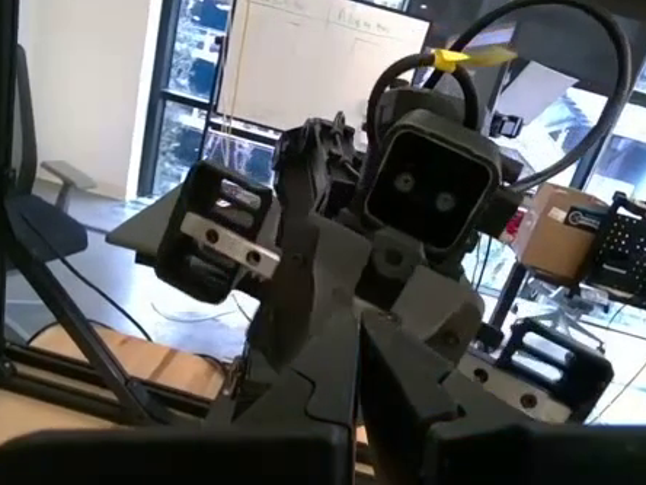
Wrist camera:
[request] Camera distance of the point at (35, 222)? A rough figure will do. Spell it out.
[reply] one hundred sixty-seven centimetres
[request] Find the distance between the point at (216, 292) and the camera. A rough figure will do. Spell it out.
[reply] twenty-two centimetres
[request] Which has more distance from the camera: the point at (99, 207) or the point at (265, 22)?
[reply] the point at (99, 207)
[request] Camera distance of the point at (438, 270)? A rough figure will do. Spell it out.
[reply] twenty centimetres
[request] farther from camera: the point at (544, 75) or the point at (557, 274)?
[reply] the point at (544, 75)
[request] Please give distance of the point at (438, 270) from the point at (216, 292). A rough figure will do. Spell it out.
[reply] ten centimetres
